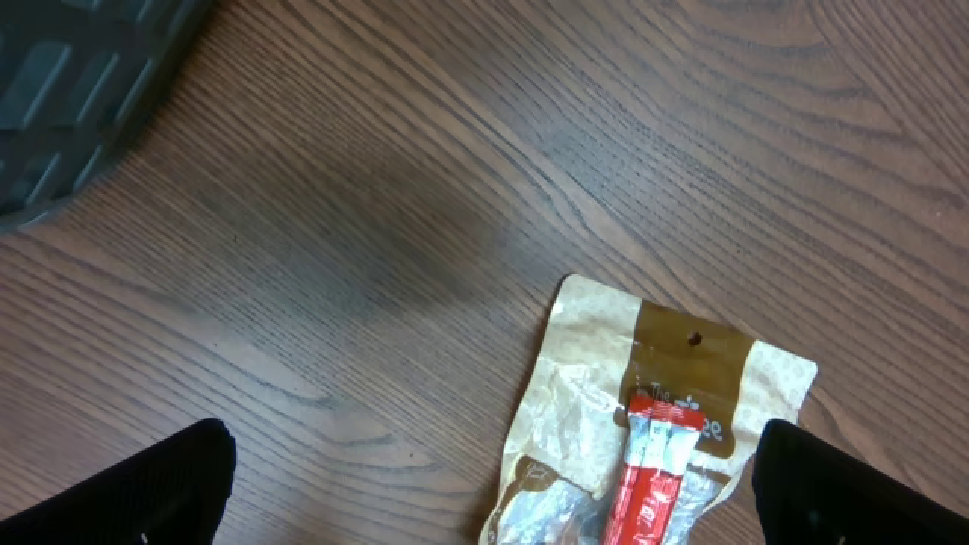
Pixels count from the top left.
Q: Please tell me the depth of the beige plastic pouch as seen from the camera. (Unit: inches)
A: roughly 10.0 inches
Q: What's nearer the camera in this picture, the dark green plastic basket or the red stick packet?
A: the dark green plastic basket
